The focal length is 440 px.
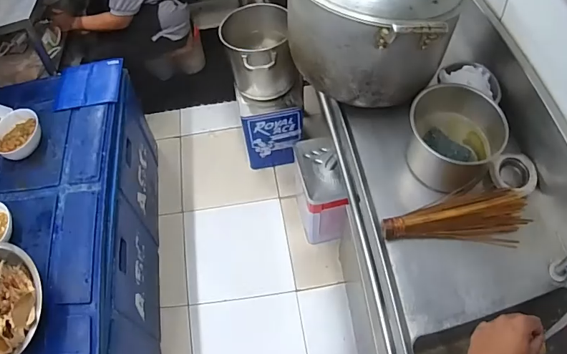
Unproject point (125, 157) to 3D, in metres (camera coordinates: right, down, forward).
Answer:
(-0.491, -0.056, 1.317)

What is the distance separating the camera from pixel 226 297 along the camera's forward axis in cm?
148.6

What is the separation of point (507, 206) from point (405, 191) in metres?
0.216

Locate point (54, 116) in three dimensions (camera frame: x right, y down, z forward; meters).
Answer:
(-0.742, -0.184, 1.287)

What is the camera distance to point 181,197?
170.3cm

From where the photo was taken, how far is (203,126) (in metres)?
1.899

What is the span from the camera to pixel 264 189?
171.7cm

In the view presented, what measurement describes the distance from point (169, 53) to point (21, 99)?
0.654 m

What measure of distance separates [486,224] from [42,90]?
1.420 metres

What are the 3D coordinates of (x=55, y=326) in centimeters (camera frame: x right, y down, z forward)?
(-55.9, 38.9, 95.3)

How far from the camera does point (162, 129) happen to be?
189.4 cm

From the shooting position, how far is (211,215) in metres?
1.667

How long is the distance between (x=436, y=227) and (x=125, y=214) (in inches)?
34.91

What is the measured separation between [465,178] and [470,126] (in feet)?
0.461

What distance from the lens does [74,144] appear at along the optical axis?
124.2 cm

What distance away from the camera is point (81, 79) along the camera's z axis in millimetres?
1381

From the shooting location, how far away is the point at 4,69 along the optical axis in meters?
1.371
